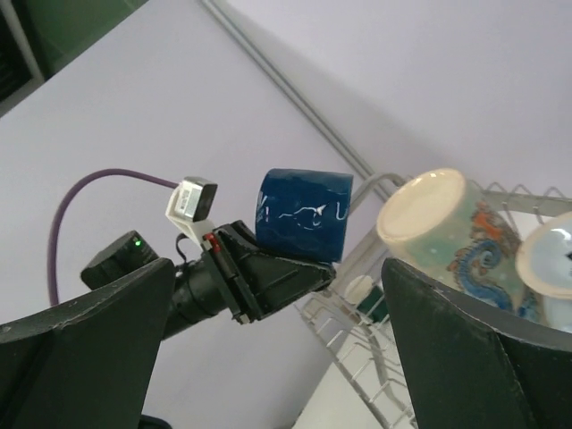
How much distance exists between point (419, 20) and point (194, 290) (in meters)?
0.587

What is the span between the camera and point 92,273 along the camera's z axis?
34.2cm

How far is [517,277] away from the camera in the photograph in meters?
0.243

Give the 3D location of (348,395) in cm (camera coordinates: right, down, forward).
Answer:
(14.3, 41.1, 80.2)

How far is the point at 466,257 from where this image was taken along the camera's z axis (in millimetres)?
237

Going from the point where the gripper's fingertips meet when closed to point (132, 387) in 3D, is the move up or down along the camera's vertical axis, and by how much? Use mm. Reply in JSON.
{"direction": "down", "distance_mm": 33}

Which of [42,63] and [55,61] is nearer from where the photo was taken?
[55,61]

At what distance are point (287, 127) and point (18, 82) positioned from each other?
2978 mm

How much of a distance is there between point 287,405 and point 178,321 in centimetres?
70.0

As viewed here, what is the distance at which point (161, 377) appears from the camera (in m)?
0.796

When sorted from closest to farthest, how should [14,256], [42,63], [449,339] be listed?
[449,339], [14,256], [42,63]

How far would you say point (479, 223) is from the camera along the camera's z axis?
0.764 feet

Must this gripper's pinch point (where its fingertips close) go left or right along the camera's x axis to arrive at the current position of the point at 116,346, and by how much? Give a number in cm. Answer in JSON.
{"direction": "left", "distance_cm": 4.4}

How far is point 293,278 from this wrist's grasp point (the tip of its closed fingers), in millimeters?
197

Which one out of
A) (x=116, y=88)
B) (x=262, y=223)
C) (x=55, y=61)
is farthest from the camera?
(x=55, y=61)

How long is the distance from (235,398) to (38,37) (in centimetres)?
255.7

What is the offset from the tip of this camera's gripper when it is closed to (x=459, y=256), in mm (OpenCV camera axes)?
(122, 6, 88)

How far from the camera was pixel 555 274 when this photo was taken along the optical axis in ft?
0.639

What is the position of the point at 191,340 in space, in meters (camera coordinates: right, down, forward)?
(-0.224, 0.294, 0.829)

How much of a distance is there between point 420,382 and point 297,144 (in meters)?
0.897

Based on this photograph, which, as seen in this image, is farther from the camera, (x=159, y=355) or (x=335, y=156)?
(x=335, y=156)

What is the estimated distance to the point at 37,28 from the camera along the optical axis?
2110 mm

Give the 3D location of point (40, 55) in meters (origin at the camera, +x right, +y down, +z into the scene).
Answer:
(-1.759, -1.159, 2.482)

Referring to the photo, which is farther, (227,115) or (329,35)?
(227,115)

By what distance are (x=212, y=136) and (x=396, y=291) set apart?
80.0 centimetres

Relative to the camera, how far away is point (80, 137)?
2.425ft

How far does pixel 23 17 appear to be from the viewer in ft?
6.755
